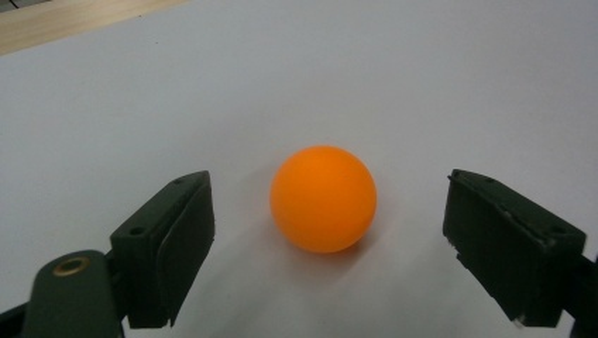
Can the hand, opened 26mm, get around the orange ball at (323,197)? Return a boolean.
False
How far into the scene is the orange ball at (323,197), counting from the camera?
Roughly 10.1cm
